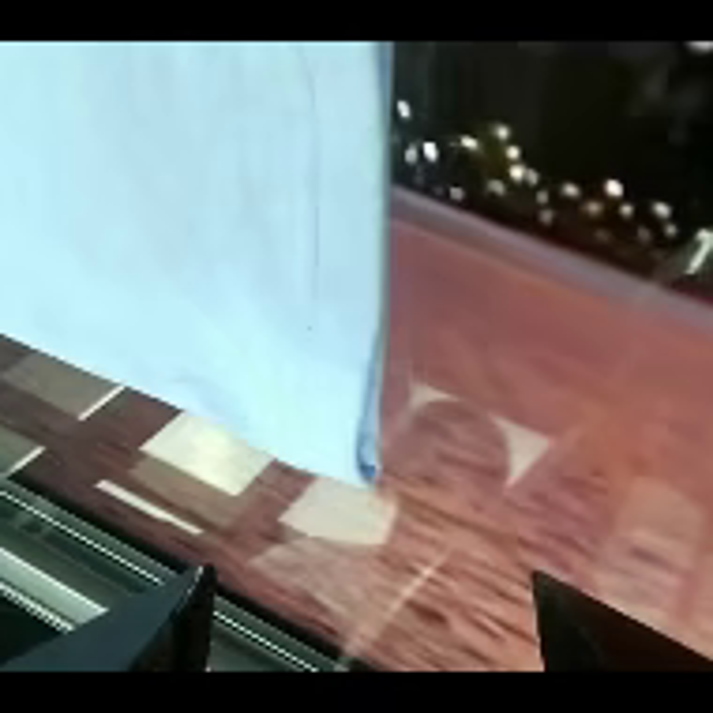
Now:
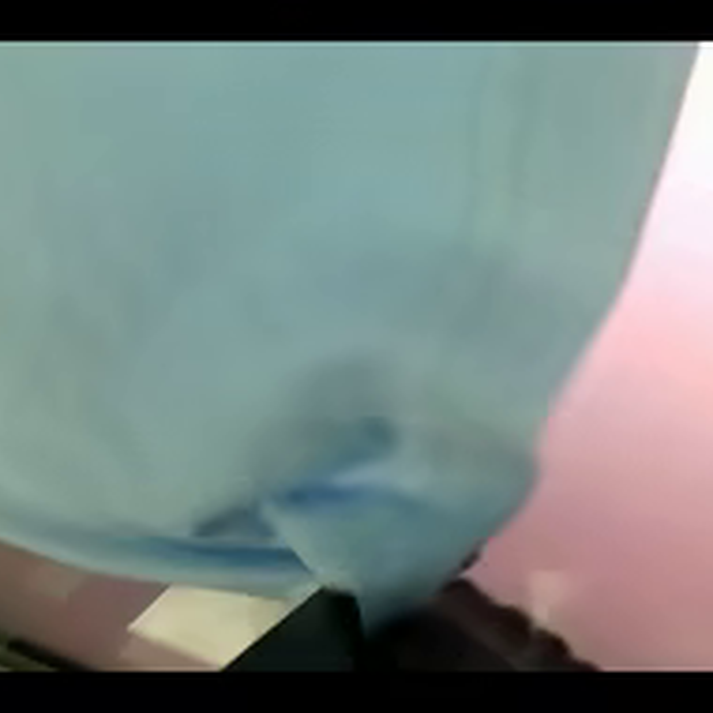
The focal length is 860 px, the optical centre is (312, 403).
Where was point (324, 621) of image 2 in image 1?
on the gripper
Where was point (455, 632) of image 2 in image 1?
on the gripper
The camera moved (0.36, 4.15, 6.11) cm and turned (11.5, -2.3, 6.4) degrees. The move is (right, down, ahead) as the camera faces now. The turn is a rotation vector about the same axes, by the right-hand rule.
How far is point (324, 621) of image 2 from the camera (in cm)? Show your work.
Same point in image 1: it moves with the camera, so can't triangulate
Depth ≈ 15.6 cm
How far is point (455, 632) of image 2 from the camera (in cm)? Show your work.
Same point in image 1: it moves with the camera, so can't triangulate
Depth ≈ 14.9 cm
